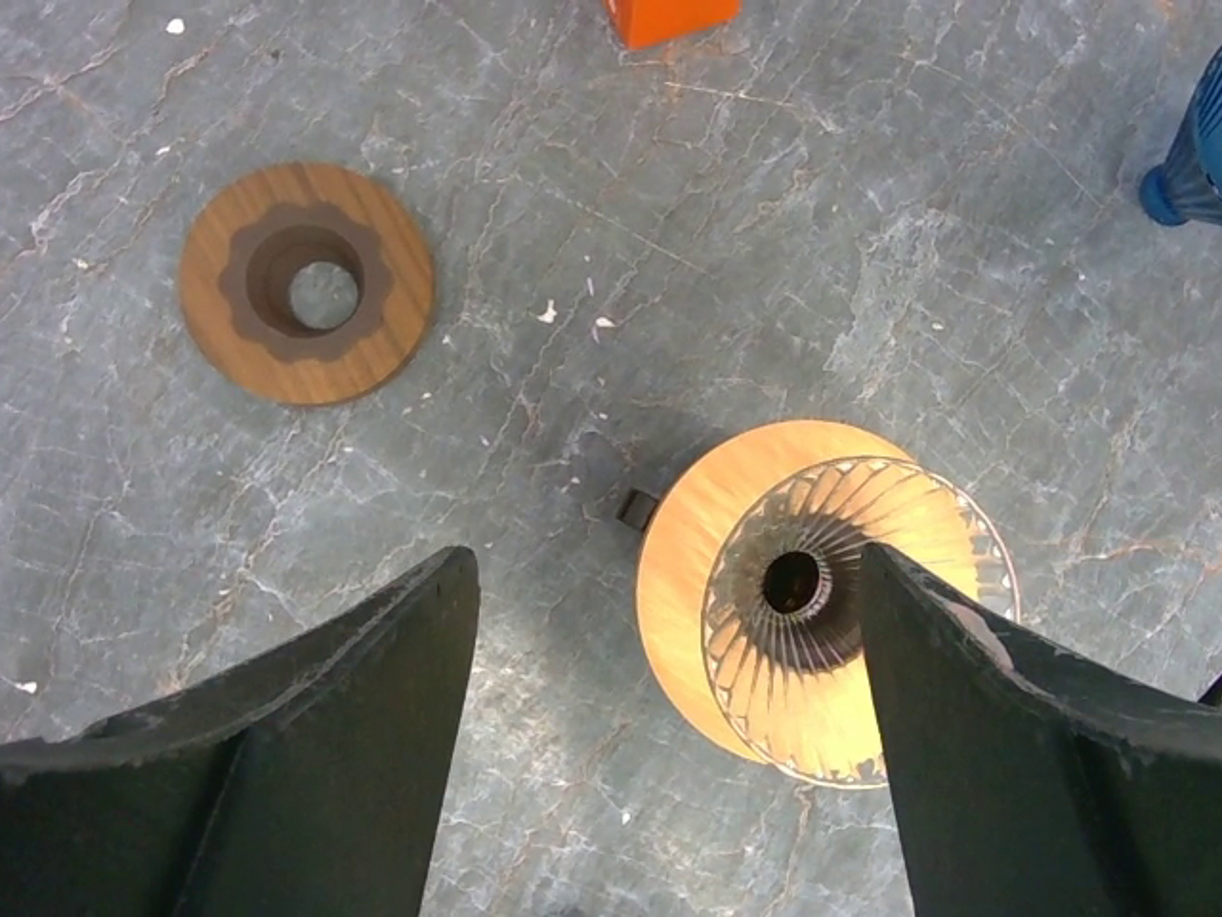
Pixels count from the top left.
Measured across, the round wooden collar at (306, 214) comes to 4 inches.
